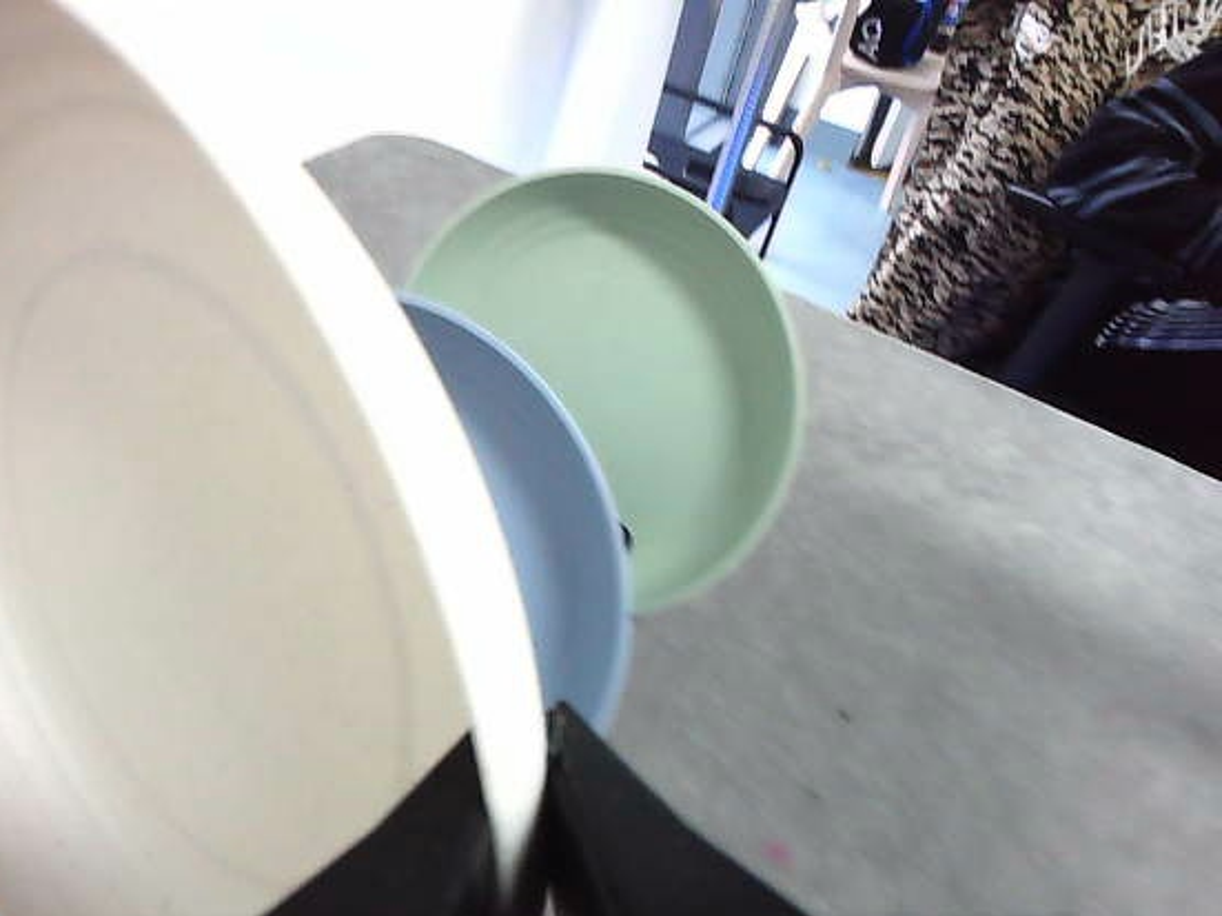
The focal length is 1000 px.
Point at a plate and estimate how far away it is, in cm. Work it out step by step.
Location: (633, 298)
Endpoints: (517, 179), (764, 529)
Apparent size = sqrt((764 - 517)^2 + (529 - 179)^2) = 428 px
Actual size ≈ 18.9 cm
Distance = focal length * actual size / apparent size = 1000 * 18.9 / 428 = 44.2 cm
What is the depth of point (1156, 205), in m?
1.111
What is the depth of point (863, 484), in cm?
62.1
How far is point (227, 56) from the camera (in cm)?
68.0
